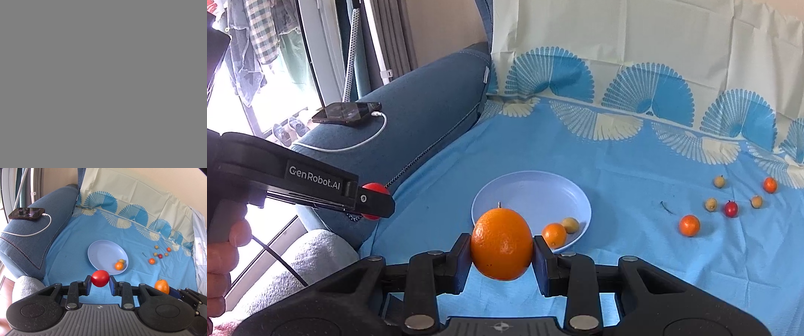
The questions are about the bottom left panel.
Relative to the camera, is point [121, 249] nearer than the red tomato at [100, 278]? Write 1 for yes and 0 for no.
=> 0
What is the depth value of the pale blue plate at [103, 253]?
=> The pale blue plate at [103, 253] appears at a camera distance of 45.4 centimeters.
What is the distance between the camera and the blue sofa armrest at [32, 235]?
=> The camera sees the blue sofa armrest at [32, 235] at a depth of 24.0 centimeters.
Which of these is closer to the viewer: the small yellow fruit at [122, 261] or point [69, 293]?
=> In the comparison between the small yellow fruit at [122, 261] and point [69, 293], the closer to the camera is point [69, 293].
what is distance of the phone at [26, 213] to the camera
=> From the viewpoint of this photo, the phone at [26, 213] is 24.9 centimeters away.
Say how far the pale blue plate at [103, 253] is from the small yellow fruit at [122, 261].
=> In the real scene, the pale blue plate at [103, 253] and the small yellow fruit at [122, 261] are separated by 9.3 centimeters, point to point.
